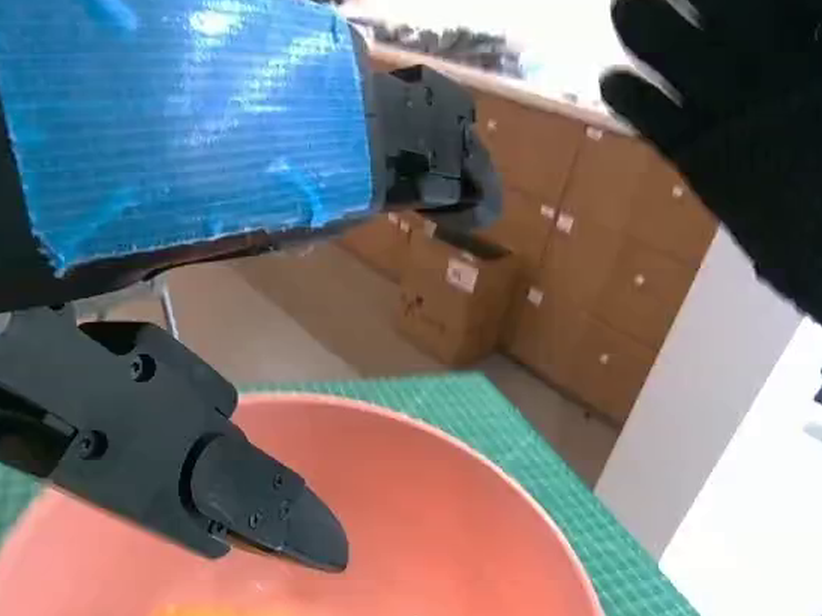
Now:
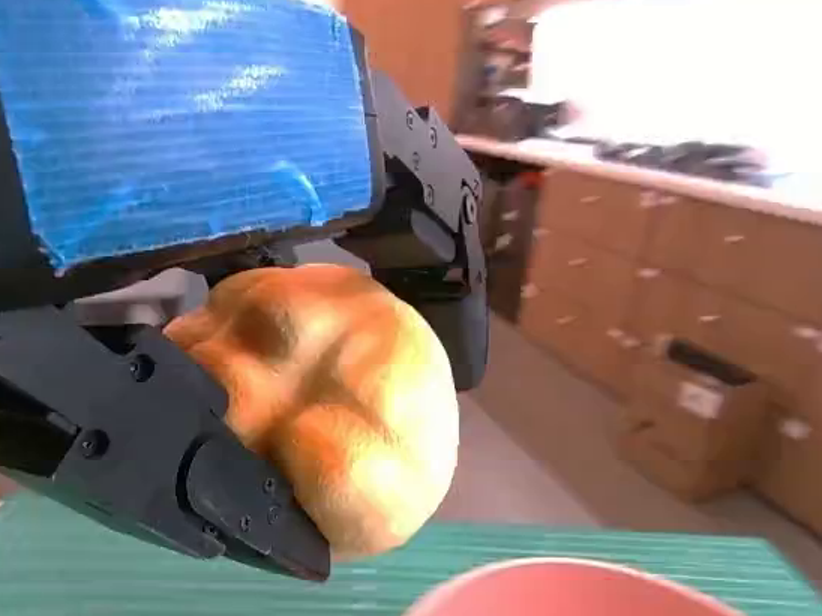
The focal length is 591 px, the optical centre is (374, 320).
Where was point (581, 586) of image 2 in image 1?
[292, 417]
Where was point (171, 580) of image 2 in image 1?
out of view
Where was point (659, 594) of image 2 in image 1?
[365, 414]
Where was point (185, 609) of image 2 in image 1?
out of view
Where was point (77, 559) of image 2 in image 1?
out of view
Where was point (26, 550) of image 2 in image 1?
out of view
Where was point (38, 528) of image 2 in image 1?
out of view
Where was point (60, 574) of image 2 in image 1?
out of view
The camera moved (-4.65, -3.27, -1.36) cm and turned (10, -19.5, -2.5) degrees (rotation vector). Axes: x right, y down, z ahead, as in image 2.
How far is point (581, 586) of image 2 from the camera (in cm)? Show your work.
In image 1: (292, 417)
Lens distortion: small
With the camera's turn undone = (292, 417) rotated by (-10, 19.5, 2.5) degrees = (490, 530)
Disparity in x = 490 - 581 = -91 px
Pixels from centre = 490 - 374 = 116 px
Depth = (focal length * move right - pixels from centre * move ahead) / disparity = (591 * (-4.65) - 116 * (-1.36)) / (-91) = (-2748.15 - (-157.76)) / (-91) = -2590.39 / (-91) = 28.5 cm
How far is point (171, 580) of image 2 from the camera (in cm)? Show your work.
In image 1: out of view, so can't triangulate
Depth by eye: about 36.8 cm
